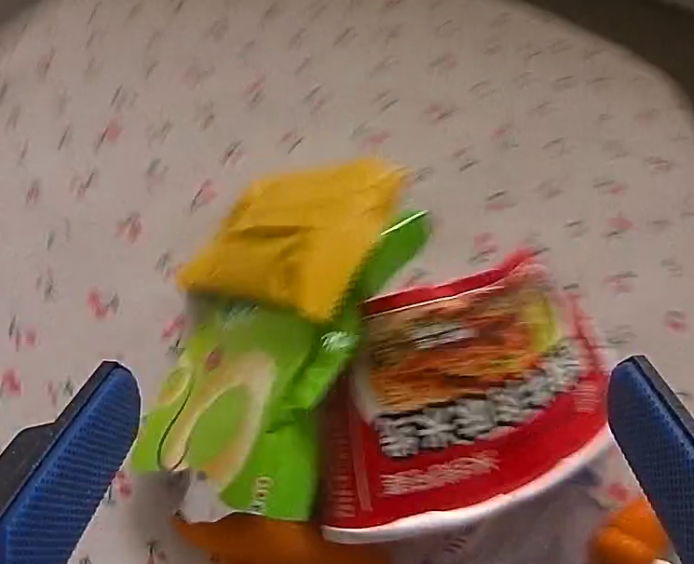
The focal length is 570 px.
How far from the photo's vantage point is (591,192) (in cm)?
31.8

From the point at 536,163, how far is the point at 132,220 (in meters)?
0.231

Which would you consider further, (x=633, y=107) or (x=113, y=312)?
(x=633, y=107)

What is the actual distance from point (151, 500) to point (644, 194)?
1.059 feet

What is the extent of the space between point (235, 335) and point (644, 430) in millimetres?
146

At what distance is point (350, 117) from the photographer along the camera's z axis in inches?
12.72

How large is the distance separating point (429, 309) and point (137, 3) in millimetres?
314

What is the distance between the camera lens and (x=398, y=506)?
7.40 inches

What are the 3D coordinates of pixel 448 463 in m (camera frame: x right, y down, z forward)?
(0.034, 0.063, 0.189)

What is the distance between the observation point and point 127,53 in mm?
333

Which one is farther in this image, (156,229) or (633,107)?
(633,107)

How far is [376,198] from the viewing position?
0.189 metres

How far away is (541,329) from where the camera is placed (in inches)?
7.93

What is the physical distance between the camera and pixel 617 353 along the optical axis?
0.917 ft

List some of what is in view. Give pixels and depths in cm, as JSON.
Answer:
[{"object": "yellow packet", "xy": [301, 234], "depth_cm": 19.7}, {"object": "tipped red noodle cup", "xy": [460, 402], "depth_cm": 19.1}, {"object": "green wrapper", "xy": [246, 412], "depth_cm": 18.0}]

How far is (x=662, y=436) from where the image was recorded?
84 mm

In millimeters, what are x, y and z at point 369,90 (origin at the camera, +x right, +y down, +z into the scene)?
(13, -115, 333)

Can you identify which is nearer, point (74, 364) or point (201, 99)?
point (74, 364)
